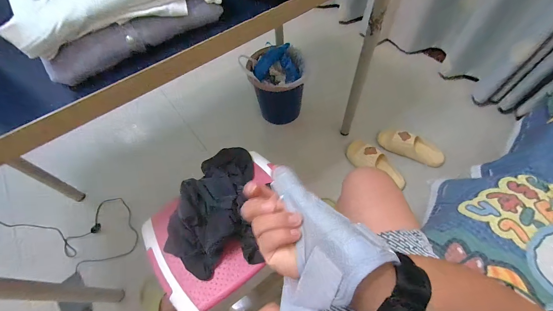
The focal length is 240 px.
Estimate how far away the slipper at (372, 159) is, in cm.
101.8
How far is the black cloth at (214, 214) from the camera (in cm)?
48.3
